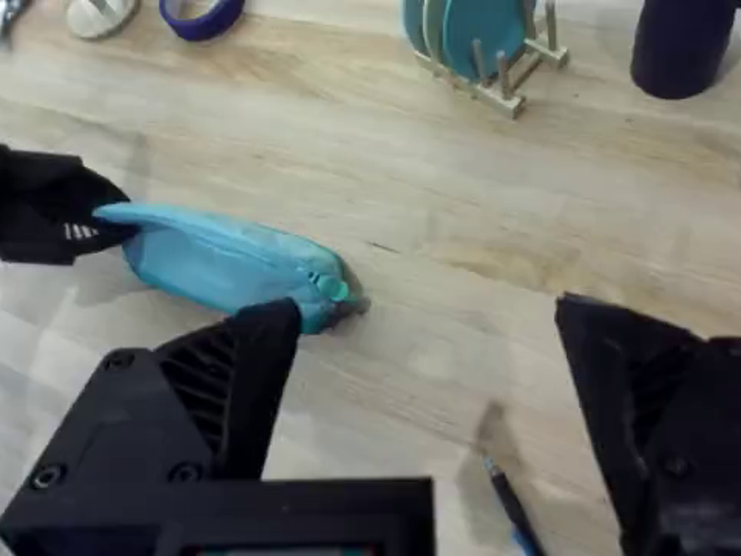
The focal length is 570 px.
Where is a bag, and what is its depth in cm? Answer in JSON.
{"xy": [210, 257], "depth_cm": 47.2}
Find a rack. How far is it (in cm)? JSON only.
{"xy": [496, 87], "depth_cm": 52.6}
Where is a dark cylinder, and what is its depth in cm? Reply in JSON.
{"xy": [684, 25], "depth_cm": 43.0}
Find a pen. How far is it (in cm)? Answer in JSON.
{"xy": [516, 511], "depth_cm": 40.2}
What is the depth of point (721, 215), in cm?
45.1
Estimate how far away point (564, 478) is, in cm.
41.0
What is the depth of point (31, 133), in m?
0.67
